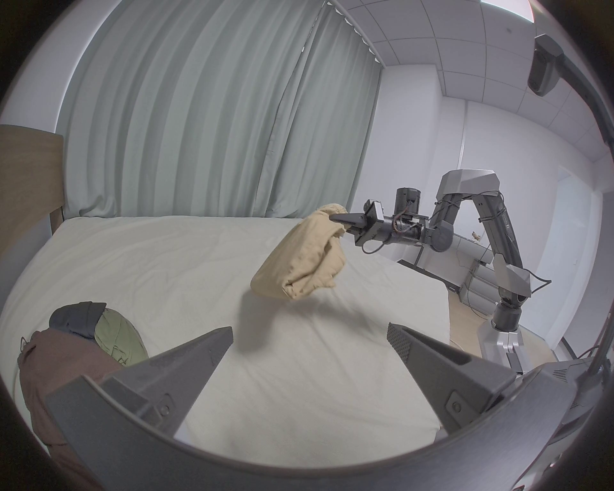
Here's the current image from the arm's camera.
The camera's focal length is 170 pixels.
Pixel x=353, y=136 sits 173.8 cm from the camera.
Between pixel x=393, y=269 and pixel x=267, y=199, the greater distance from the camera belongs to pixel x=267, y=199.
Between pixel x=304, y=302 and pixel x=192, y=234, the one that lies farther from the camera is pixel x=192, y=234.
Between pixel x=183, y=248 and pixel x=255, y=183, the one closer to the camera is pixel x=183, y=248.
